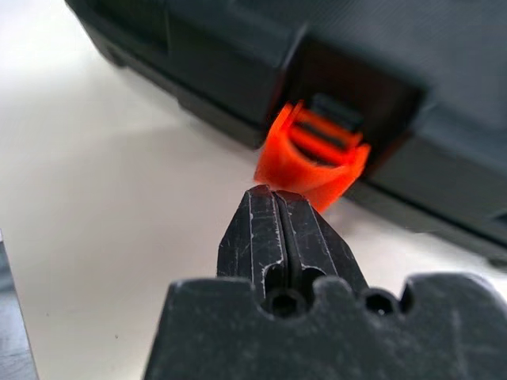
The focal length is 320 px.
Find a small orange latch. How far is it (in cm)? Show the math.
Position in the image: (313, 163)
Edges: (266, 136), (355, 181)
Size in the image = sqrt((355 - 266)^2 + (181 - 136)^2) = 100 px
Physical size ≈ 3.0 cm
Distance = focal length * physical size / size in the image = 320 * 3.0 / 100 = 9.6 cm
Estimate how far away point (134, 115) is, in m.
0.138
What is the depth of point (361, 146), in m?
0.096
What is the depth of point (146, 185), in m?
0.128
